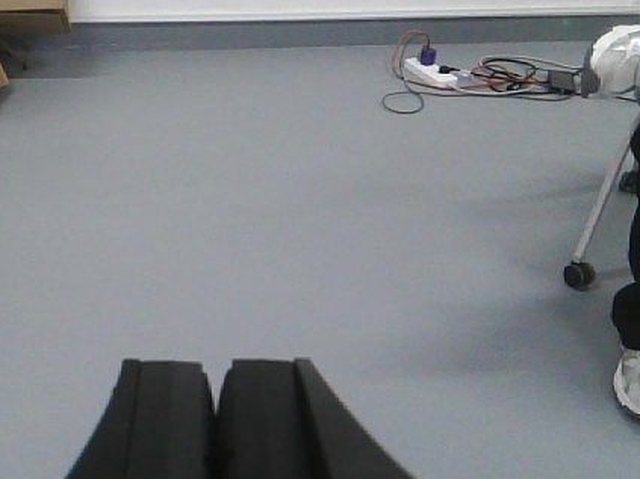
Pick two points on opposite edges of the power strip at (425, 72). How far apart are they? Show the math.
Physical size ~ 18.6 cm
Edges: (402, 66), (455, 80)
Size in pixels = sqrt((455 - 402)**2 + (80 - 66)**2) = 55 px
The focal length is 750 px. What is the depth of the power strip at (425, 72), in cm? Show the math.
Distance = focal length * physical size / size in pixels = 750 * 18.6 / 55 = 253.6 cm
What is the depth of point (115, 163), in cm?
205.7
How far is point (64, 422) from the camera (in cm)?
129.0
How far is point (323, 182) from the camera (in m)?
1.989
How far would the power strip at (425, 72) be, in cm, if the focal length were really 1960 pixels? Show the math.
Distance = focal length * physical size / size in pixels = 1960 * 18.6 / 55 = 662.8 cm
